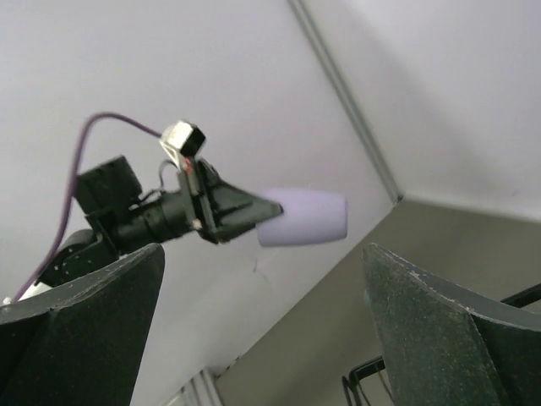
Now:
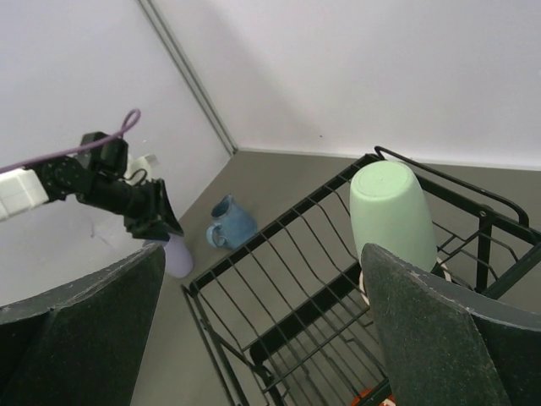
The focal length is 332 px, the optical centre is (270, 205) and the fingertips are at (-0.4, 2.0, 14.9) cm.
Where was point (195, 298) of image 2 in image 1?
[354, 390]
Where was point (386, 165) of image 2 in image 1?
out of view
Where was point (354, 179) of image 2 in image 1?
out of view
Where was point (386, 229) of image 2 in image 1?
out of view
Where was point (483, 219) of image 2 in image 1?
out of view
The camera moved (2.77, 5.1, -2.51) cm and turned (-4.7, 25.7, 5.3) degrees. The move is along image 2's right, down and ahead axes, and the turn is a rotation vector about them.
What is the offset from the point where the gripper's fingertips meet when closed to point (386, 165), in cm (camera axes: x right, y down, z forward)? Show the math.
Match in image 1: out of view, so can't triangulate
Estimated depth ≈ 28.9 cm
Right of the camera = (x − centre x) × depth ÷ focal length = (386 − 270) × 28.9 ÷ 332 = 10.1 cm
Down from the camera = (y − centre y) × depth ÷ focal length = (165 − 205) × 28.9 ÷ 332 = -3.5 cm
Offset = (right, down, depth) − fingertips = (10.1, -3.5, 28.9) − (-0.4, 2.0, 14.9) = (10.5, -5.5, 14.0) cm
Between the fingers? no
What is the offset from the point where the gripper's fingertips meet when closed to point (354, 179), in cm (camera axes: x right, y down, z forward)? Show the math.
Match in image 1: out of view, so can't triangulate
Estimated depth ≈ 29.4 cm
Right of the camera = (x − centre x) × depth ÷ focal length = (354 − 270) × 29.4 ÷ 332 = 7.4 cm
Down from the camera = (y − centre y) × depth ÷ focal length = (179 − 205) × 29.4 ÷ 332 = -2.3 cm
Offset = (right, down, depth) − fingertips = (7.4, -2.3, 29.4) − (-0.4, 2.0, 14.9) = (7.8, -4.3, 14.5) cm
Between the fingers? no
